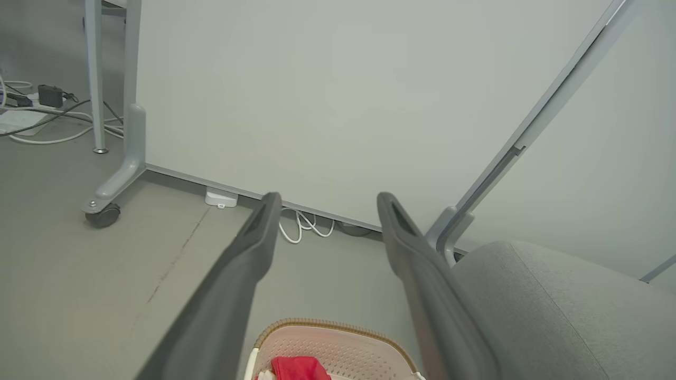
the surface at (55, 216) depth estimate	568 mm
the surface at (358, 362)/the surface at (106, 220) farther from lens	the surface at (106, 220)
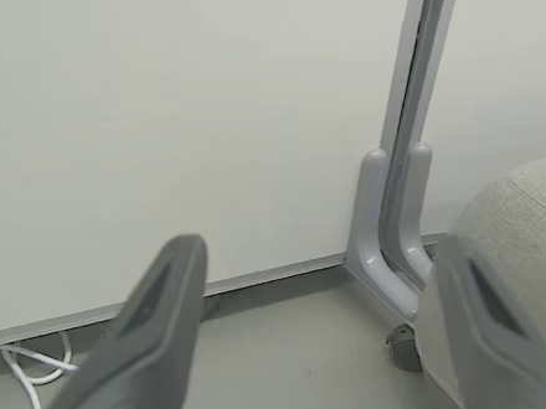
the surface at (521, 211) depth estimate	523 mm
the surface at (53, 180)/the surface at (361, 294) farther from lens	the surface at (361, 294)
